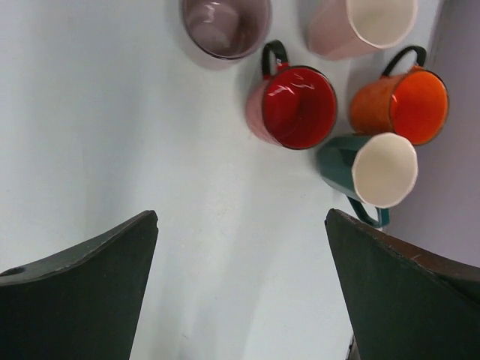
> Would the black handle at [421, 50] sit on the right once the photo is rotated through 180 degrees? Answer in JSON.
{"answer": "no"}
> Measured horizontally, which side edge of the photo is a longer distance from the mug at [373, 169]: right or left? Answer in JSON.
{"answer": "left"}
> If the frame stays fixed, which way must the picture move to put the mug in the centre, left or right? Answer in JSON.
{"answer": "left"}
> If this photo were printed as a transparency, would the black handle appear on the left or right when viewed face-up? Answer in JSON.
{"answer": "right"}
